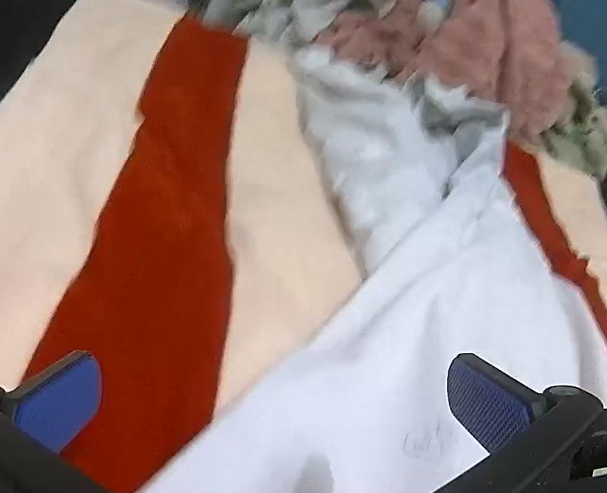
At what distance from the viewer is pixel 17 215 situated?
269 millimetres

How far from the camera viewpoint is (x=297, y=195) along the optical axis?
1.346ft

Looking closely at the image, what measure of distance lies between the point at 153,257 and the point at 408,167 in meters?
0.289

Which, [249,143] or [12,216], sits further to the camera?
[249,143]

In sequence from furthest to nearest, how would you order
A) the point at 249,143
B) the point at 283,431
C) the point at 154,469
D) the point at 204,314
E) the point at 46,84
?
the point at 249,143
the point at 46,84
the point at 204,314
the point at 283,431
the point at 154,469

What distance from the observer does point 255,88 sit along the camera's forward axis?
0.534 m

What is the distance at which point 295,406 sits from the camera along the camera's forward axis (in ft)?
0.825

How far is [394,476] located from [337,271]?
14.7 centimetres

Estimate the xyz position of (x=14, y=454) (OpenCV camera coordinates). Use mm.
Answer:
(-43, 32, 71)

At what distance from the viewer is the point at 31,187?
0.291 m

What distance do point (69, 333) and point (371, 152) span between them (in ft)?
1.110

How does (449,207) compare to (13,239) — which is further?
(449,207)

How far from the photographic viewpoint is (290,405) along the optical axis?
25.2 centimetres

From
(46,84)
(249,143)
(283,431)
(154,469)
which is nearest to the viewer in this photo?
(154,469)

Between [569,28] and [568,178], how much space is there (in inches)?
50.67

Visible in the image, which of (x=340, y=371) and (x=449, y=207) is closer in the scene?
(x=340, y=371)

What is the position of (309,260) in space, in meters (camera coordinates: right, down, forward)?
(0.004, 0.009, 0.351)

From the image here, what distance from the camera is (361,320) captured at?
31.9 centimetres

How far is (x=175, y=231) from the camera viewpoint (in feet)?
1.035

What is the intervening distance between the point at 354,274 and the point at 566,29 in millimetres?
1752

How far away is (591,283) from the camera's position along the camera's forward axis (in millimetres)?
515

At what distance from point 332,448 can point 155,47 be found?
42.2 cm

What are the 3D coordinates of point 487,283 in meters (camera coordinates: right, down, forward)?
(0.137, 0.028, 0.395)
